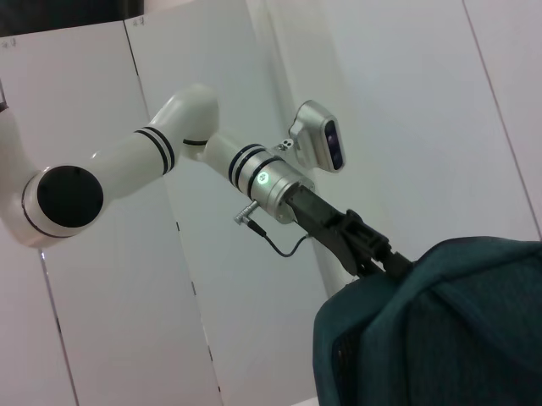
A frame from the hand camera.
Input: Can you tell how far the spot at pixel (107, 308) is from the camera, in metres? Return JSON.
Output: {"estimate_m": 1.46}
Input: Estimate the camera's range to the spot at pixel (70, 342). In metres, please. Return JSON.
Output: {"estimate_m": 1.44}
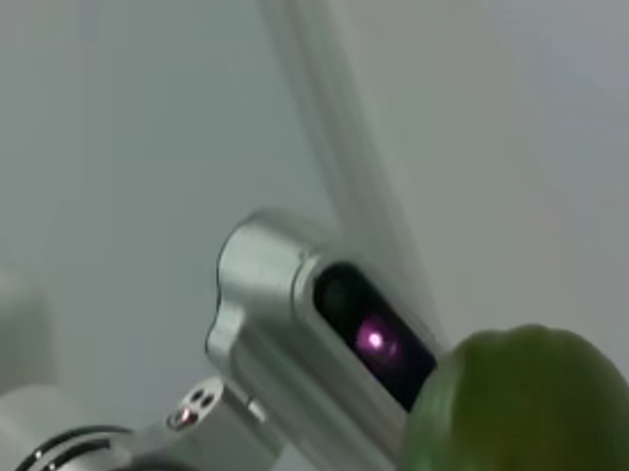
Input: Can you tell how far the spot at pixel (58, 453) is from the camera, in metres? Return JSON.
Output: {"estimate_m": 0.36}
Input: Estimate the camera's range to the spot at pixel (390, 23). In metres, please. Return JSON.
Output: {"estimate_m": 1.02}
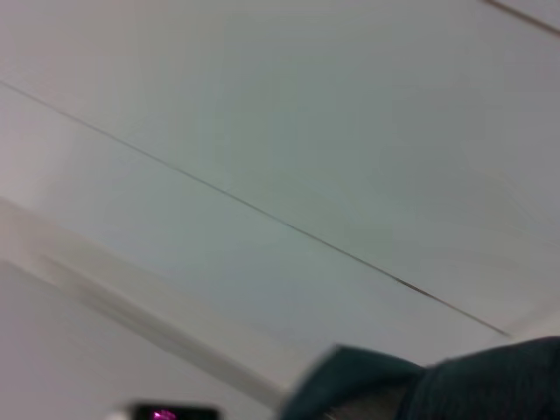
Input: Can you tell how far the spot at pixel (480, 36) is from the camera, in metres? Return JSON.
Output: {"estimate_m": 0.38}
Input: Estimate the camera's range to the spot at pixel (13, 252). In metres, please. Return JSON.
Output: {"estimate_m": 1.36}
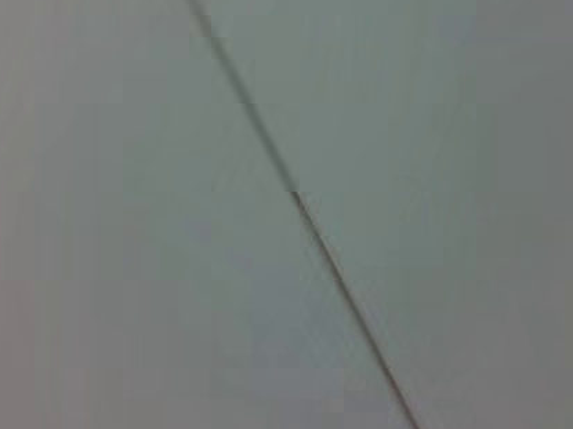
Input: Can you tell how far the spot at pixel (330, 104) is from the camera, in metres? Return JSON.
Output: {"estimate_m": 0.49}
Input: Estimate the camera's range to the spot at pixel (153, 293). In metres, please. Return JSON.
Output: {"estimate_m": 0.58}
